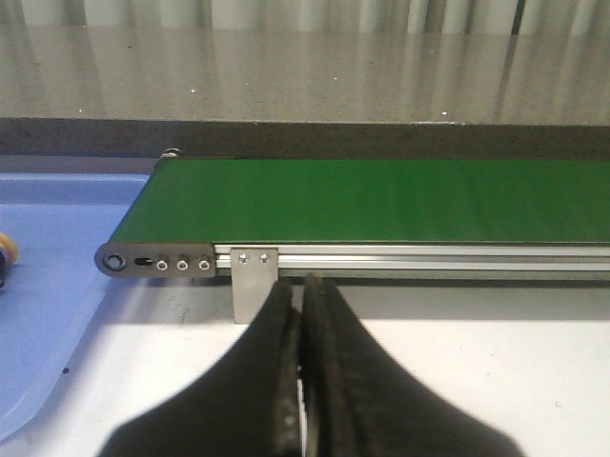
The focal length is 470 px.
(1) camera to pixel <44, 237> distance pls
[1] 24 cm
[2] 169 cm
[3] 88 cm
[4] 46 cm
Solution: 4
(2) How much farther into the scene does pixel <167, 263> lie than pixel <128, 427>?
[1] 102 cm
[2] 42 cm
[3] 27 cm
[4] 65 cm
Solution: 3
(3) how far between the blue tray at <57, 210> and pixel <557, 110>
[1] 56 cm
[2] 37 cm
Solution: 1
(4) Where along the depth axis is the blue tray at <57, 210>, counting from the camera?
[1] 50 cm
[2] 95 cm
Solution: 1
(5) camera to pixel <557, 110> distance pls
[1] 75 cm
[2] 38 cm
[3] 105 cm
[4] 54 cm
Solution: 4
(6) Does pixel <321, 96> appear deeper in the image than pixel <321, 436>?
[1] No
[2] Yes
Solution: 2
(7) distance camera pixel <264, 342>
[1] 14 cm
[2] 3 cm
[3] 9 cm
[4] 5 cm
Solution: 3
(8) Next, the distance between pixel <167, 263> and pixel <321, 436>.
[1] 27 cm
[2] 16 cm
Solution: 1
